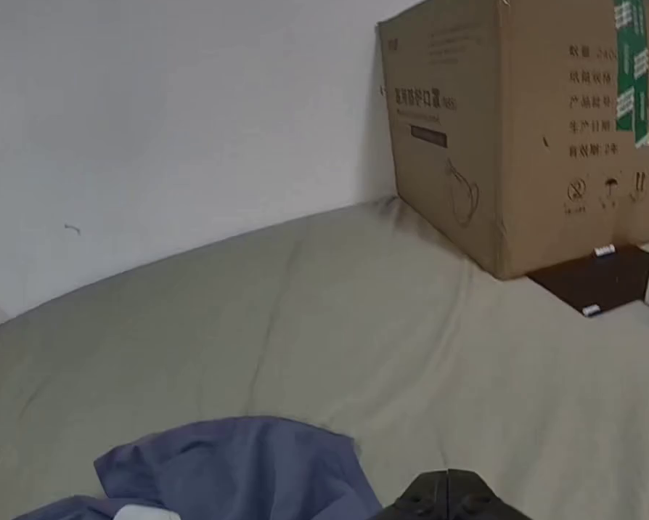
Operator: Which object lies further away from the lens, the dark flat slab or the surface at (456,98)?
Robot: The surface at (456,98).
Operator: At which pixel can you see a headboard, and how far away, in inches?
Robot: No headboard in view, so I can't say.
